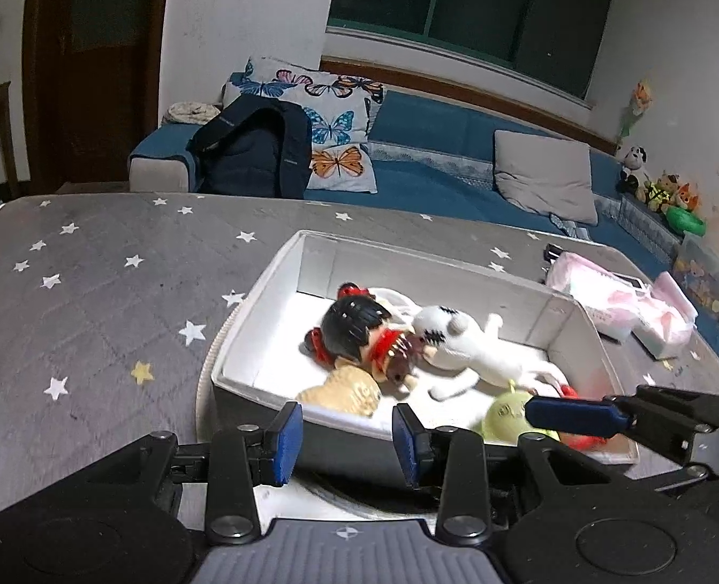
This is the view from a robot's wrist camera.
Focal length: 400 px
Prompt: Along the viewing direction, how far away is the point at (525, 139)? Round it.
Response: Looks like 71 in.

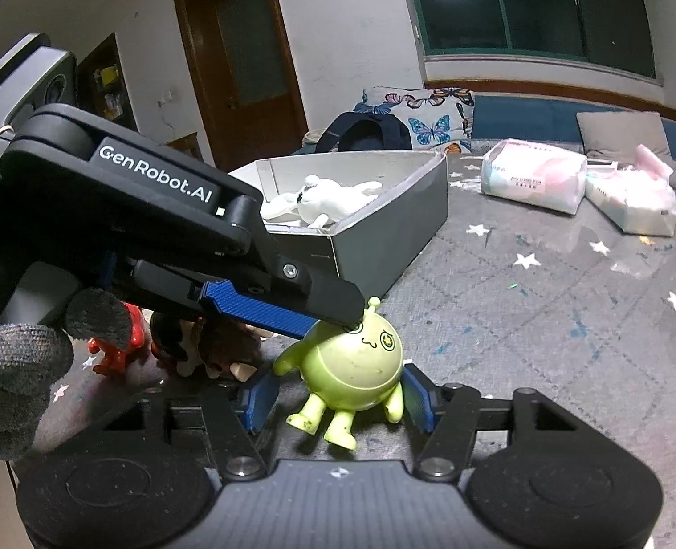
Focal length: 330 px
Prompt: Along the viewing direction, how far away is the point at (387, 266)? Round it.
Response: Looks like 9 in.

